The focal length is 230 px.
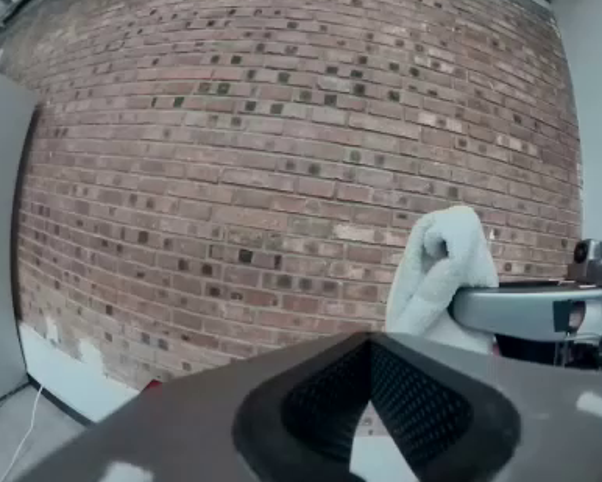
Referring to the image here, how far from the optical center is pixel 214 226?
745mm

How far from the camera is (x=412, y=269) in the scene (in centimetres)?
14.0

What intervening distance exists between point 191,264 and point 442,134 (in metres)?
0.924

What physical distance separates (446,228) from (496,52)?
1.121 meters

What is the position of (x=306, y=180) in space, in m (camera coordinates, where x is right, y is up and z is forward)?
(0.013, 0.182, 0.699)

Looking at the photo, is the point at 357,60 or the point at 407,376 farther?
the point at 357,60

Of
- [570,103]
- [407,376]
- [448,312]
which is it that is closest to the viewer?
[407,376]

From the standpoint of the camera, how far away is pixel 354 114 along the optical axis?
2.189ft

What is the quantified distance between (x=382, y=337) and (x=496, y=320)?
8.4cm

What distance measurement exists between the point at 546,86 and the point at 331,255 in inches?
47.59

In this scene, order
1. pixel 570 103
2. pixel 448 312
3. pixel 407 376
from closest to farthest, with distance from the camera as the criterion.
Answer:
pixel 407 376 → pixel 448 312 → pixel 570 103

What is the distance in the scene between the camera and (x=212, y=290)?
0.758m

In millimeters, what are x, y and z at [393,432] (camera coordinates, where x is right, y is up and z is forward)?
(36, -89, 86)

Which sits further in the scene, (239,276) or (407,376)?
(239,276)

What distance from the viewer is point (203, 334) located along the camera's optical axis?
773mm

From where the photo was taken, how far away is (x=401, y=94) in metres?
0.641

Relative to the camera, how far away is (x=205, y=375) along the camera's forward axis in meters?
0.075

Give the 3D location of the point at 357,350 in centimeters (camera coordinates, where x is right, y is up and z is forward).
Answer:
(2.3, -4.9, 9.8)

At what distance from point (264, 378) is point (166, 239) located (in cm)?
82.2

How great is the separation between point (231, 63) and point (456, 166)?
33.91 inches

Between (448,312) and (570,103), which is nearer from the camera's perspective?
(448,312)

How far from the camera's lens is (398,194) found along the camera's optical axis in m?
0.665

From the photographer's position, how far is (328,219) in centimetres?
69.7
